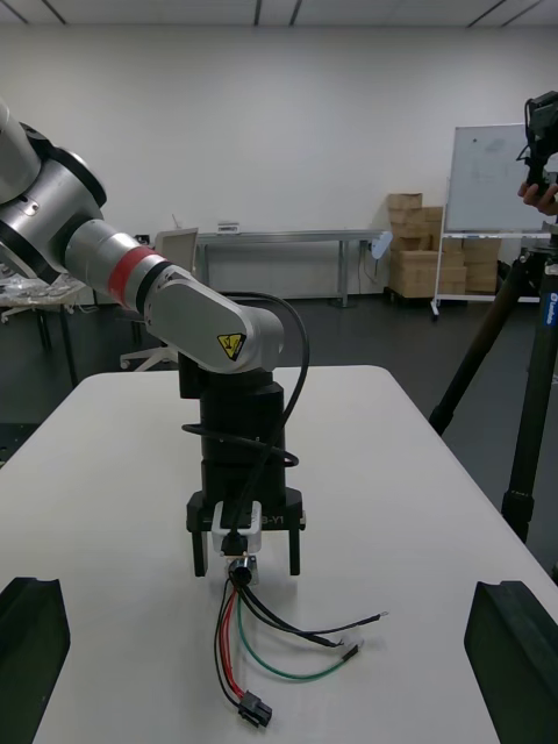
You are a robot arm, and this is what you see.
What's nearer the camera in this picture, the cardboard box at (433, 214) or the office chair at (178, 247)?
the office chair
